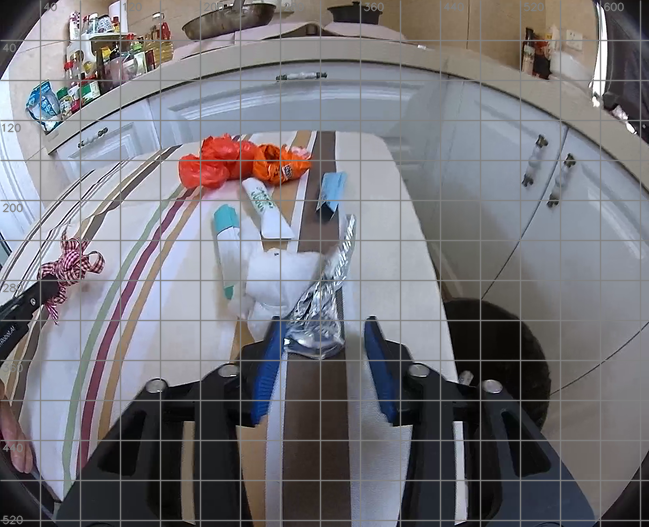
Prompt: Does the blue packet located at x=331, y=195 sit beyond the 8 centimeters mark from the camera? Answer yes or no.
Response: yes

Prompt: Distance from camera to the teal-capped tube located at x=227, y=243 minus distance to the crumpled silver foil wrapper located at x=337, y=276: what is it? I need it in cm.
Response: 3.2

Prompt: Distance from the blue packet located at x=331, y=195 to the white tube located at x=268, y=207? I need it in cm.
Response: 5.2

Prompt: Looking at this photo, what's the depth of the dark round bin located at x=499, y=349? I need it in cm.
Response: 33.2

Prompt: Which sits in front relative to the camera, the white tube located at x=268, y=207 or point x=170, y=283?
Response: point x=170, y=283

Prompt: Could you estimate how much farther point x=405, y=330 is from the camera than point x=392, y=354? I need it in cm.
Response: 4.2

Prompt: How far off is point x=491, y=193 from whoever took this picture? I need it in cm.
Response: 50.0

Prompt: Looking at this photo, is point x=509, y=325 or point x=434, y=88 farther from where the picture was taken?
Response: point x=434, y=88

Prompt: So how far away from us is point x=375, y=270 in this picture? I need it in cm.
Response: 16.2

